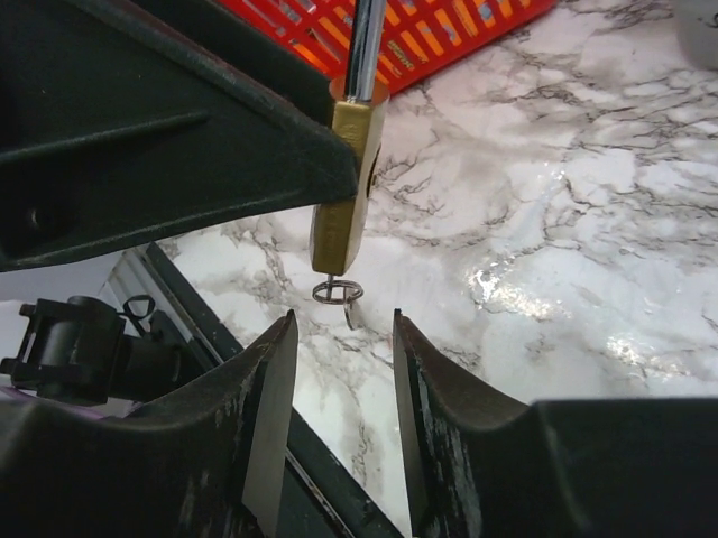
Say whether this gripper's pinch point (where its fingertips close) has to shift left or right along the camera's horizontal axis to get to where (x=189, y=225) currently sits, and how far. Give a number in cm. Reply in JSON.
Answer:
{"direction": "left", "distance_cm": 3.4}

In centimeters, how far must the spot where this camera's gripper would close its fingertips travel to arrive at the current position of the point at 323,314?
22.9

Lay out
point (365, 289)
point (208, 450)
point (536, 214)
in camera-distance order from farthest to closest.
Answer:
1. point (365, 289)
2. point (536, 214)
3. point (208, 450)

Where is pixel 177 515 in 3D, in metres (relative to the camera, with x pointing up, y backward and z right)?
(-0.034, -0.060, -0.026)

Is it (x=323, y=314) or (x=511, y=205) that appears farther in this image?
(x=323, y=314)

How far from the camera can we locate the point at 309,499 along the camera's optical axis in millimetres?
320

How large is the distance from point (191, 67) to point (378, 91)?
0.144 ft

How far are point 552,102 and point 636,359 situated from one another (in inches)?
7.38

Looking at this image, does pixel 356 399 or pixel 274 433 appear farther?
pixel 356 399

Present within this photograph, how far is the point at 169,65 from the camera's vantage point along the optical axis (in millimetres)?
89

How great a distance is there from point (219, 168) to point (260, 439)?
0.199 ft

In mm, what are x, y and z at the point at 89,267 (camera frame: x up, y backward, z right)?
(6, -660, -412)

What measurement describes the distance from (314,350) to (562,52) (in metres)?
0.298

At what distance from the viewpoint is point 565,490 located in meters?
0.032

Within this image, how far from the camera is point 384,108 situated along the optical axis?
10.7 cm

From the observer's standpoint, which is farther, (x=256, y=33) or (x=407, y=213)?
(x=407, y=213)

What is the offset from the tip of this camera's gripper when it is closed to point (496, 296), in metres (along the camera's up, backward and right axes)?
(0.003, -0.138, 0.094)

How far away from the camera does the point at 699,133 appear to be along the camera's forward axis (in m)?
0.247

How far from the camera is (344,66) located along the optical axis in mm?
373

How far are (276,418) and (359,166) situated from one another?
6.6 cm

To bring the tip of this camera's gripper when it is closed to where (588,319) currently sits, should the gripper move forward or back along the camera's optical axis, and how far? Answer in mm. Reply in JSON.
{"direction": "forward", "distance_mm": 99}

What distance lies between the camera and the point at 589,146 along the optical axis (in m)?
0.284

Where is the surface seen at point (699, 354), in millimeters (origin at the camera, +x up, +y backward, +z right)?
(-41, -212, 165)

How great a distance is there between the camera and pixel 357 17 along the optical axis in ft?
0.309

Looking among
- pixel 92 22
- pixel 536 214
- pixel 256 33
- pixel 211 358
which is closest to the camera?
pixel 92 22

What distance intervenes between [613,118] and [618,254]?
9.5 centimetres

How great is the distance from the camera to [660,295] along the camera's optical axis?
231 millimetres
